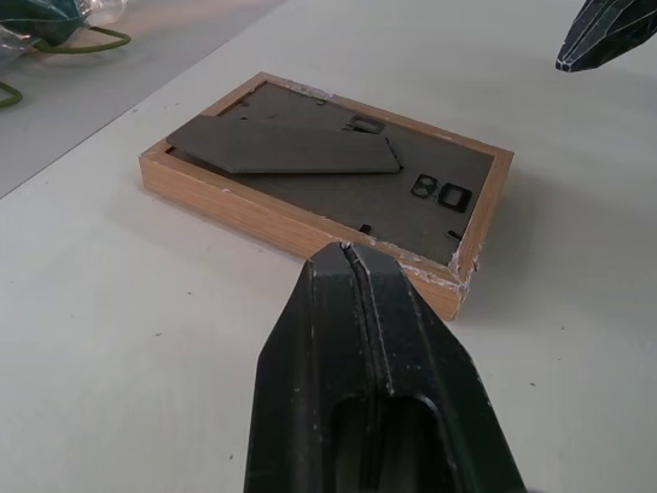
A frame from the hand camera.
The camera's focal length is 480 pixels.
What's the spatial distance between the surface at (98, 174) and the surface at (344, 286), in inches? ~9.1 inches.
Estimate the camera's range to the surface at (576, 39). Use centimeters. ~20.8 centimeters.
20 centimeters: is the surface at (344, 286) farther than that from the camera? No.
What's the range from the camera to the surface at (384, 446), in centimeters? ~6.2 centimeters.
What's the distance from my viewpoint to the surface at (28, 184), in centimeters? ~24.9 centimeters.
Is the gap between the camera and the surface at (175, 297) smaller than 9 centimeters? No.
